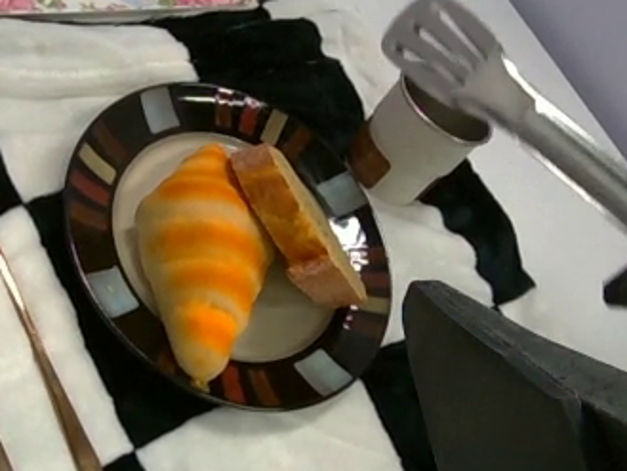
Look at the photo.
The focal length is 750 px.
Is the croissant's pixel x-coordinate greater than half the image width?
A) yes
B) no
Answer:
B
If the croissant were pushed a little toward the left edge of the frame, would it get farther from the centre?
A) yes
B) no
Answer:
A
